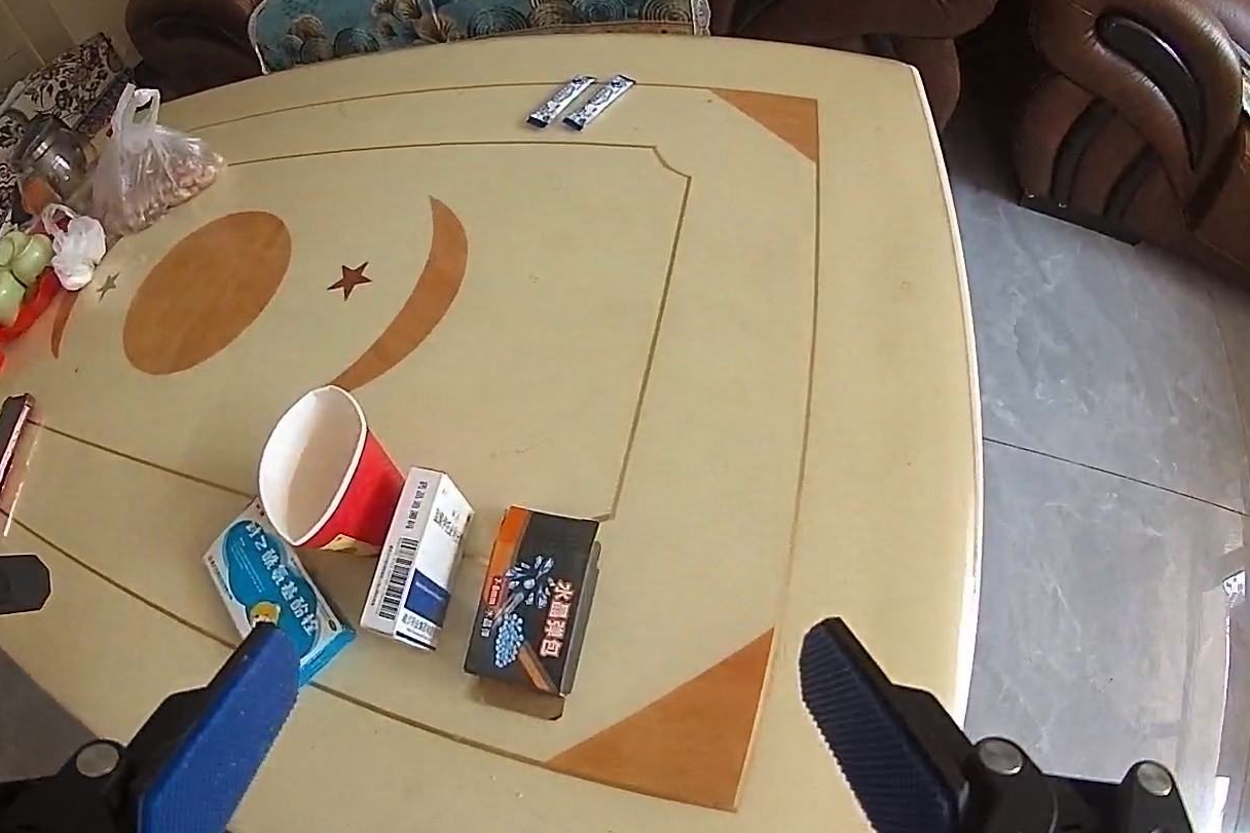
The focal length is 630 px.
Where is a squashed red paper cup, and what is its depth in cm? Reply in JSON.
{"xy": [335, 475], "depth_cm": 30.5}
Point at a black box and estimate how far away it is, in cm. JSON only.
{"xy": [541, 602], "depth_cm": 30.8}
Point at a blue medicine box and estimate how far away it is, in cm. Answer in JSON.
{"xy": [277, 589], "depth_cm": 34.5}
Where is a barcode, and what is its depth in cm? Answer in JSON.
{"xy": [396, 584], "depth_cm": 29.1}
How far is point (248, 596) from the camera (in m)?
0.347
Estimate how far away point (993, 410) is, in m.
0.783
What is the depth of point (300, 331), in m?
0.464
